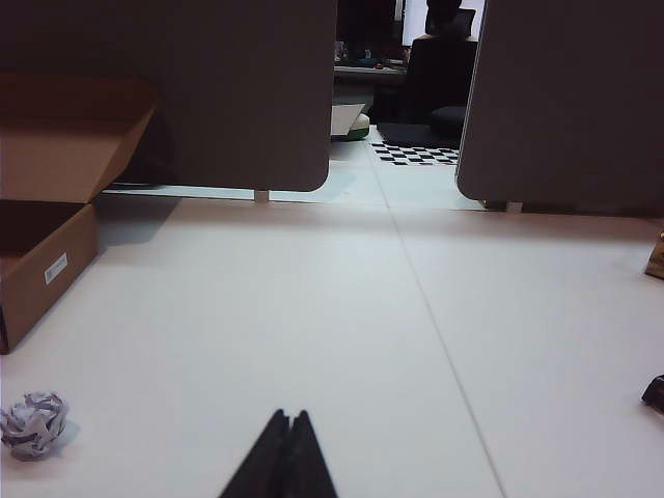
- Pick the farther one: pixel (590, 212) or pixel (46, 202).
= pixel (590, 212)
- Could you tell me how far apart pixel (46, 202) and pixel (590, 212) really are? (Unit: centimeters) Number only.
= 78.0
- What's the spatial distance between pixel (20, 363) and pixel (378, 37)? (Unit: centimeters) Number only.
= 373.8
- distance camera pixel (91, 88)
(Unit: centimeters) Number only.
= 62.9
- If I drew a straight line from pixel (91, 88) to pixel (642, 178), how long would it be? (Unit: centimeters) Number only.
= 81.6
- So how far away from us is pixel (378, 37) in this picture? (Unit: centimeters) Number only.
= 364.4
- So how far away from us is pixel (20, 363) in this picture? (Unit: centimeters) Number only.
= 36.3
